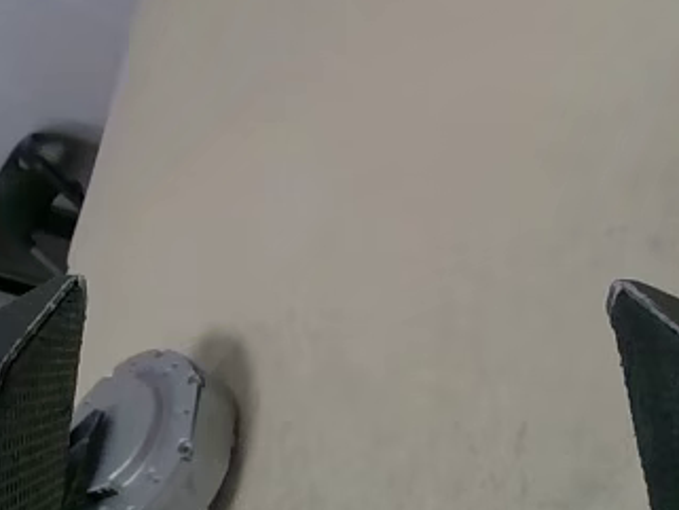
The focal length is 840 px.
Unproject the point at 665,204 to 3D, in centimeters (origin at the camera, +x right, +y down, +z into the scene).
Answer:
(8.2, -1.3, 22.1)

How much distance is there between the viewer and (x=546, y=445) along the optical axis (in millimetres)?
232

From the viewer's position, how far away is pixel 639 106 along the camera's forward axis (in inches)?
9.35

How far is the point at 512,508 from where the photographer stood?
0.771 ft

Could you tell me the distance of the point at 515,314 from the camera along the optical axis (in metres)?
0.255

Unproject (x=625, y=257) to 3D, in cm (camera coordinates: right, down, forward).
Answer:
(7.4, 0.0, 22.7)

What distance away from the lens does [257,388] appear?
371 millimetres

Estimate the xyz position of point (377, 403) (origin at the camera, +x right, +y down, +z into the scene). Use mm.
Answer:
(13, 51, 297)

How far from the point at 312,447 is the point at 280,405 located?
3.2cm

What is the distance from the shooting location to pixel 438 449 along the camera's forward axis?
265 millimetres

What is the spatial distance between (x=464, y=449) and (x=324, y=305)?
0.344 ft

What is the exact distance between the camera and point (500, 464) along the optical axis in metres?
0.244

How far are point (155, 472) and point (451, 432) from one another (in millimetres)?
127

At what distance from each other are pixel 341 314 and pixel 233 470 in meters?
0.091

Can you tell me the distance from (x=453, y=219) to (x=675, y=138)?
0.282 ft

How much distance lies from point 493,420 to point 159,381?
15.6cm

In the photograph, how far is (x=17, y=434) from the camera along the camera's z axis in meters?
0.078

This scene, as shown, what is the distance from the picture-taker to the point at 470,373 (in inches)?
10.38
